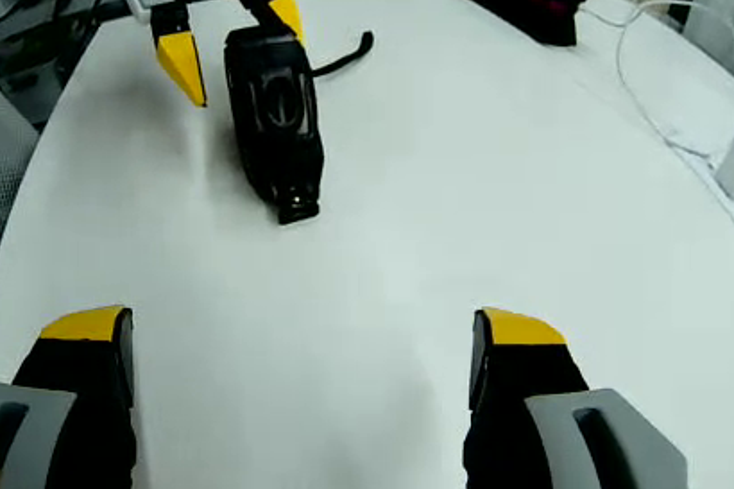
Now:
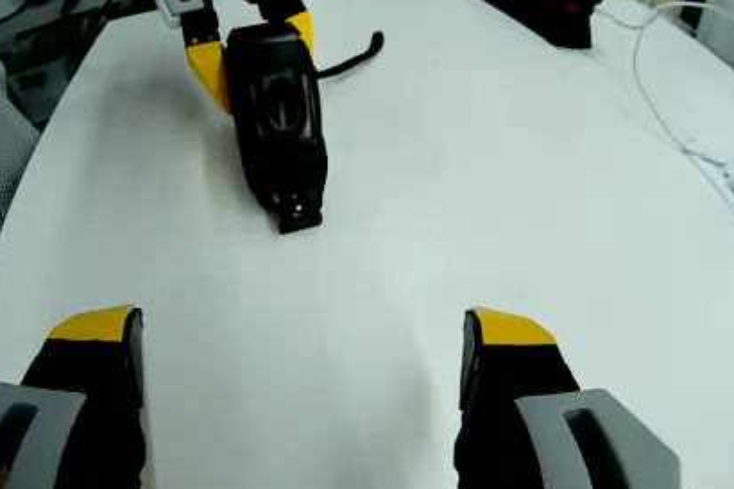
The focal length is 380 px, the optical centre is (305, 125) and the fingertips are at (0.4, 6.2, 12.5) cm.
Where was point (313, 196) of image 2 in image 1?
[311, 188]
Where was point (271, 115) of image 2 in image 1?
[270, 112]
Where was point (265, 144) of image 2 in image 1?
[264, 138]
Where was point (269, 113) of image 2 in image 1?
[268, 110]
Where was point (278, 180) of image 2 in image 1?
[276, 173]
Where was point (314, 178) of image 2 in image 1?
[311, 171]
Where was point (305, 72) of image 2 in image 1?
[301, 71]
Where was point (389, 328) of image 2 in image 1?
[386, 326]
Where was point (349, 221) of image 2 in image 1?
[346, 215]
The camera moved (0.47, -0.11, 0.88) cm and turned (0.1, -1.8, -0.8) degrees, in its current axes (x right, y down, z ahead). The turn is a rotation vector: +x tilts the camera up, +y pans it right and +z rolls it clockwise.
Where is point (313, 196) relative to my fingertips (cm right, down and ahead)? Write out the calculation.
Match in image 1: (311, 188)
Lens distortion: small
Corrected for the turn = (311, 188) rotated by (-0.1, 1.8, 0.8) degrees = (322, 189)
Disparity in x = 322 - 313 = 9 px, too small to triangulate
Depth ≈ 20.0 cm
Right of the camera = (x - centre x) × depth / focal length = (313 - 305) × 20.0 / 380 = 0.4 cm
Down from the camera = (y - centre y) × depth / focal length = (196 - 125) × 20.0 / 380 = 3.7 cm
Offset = (right, down, depth) - fingertips = (0.4, 3.7, 20.0) - (0.4, 6.2, 12.5) = (0.0, -2.5, 7.5) cm
Between the fingers? no
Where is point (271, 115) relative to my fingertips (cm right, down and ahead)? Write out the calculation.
Match in image 1: (270, 112)
Lens distortion: small
Corrected for the turn = (270, 112) rotated by (-0.1, 1.8, 0.8) degrees = (282, 112)
Disparity in x = 282 - 271 = 11 px
Pixels from centre = 282 - 305 = -23 px
Depth = (focal length × move right - pixels from centre × move ahead) / disparity = (380 × 0.47 - (-23) × 0.88) / 11 = (178.6 - (-20.24)) / 11 = 198.84 / 11 = 18.1 cm
Right of the camera = (x - centre x) × depth / focal length = (271 - 305) × 18.1 / 380 = -1.6 cm
Down from the camera = (y - centre y) × depth / focal length = (115 - 125) × 18.1 / 380 = -0.5 cm
Offset = (right, down, depth) - fingertips = (-1.6, -0.5, 18.1) - (0.4, 6.2, 12.5) = (-2.0, -6.7, 5.6) cm
Between the fingers? no
